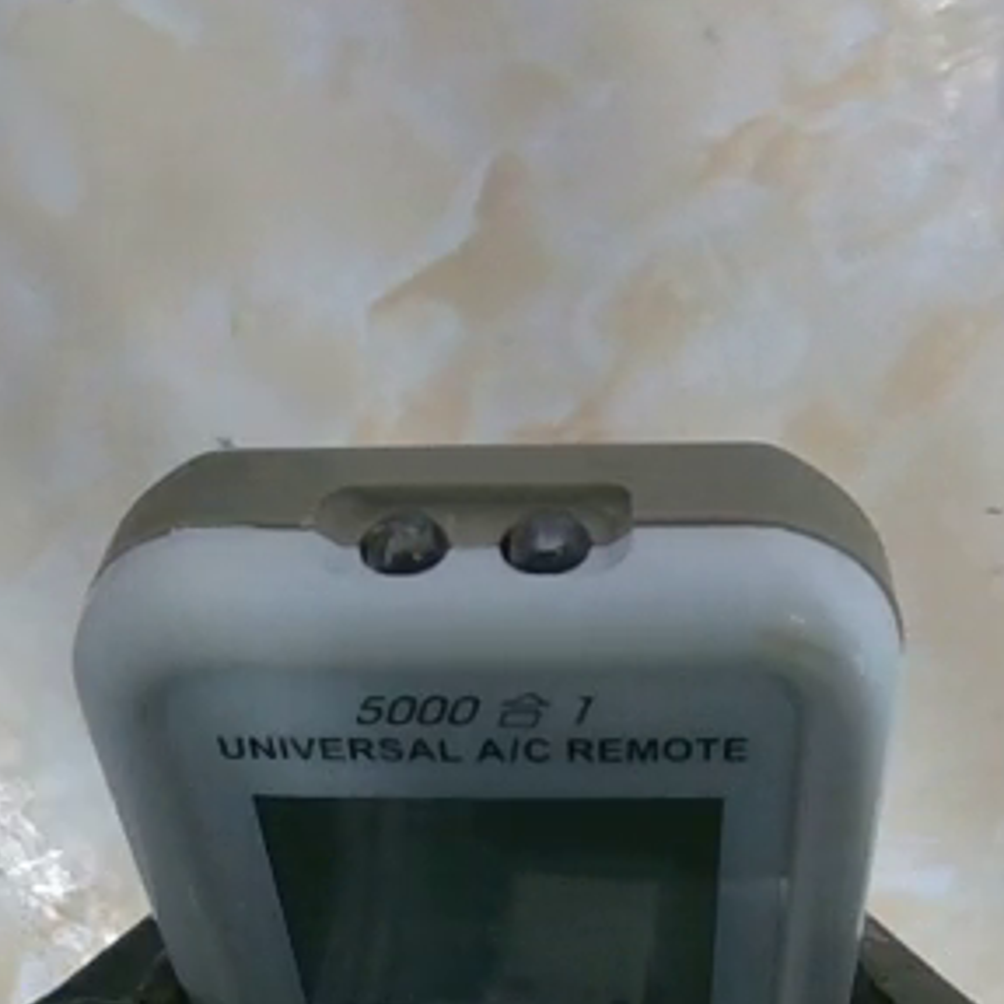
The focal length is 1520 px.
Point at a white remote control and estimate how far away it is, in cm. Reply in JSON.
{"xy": [491, 676], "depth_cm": 8.6}
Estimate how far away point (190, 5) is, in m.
0.193
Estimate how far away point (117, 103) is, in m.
0.196
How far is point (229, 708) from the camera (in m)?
0.089
